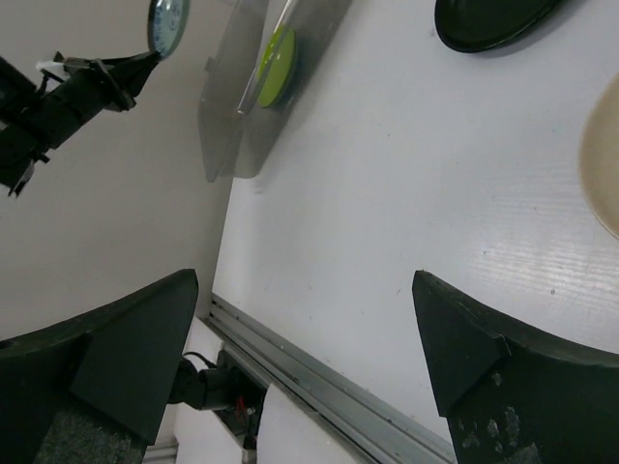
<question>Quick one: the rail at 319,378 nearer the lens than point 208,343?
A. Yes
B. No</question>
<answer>A</answer>
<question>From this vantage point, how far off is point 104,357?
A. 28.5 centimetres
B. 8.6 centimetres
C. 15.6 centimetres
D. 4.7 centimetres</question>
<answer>B</answer>
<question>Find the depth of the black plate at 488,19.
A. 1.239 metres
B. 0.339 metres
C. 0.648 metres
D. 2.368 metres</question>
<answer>B</answer>
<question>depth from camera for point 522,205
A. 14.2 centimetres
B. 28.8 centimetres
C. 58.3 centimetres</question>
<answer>B</answer>
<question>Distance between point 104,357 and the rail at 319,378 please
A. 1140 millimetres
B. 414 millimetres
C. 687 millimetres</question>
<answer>B</answer>
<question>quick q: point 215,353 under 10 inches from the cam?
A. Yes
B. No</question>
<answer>B</answer>
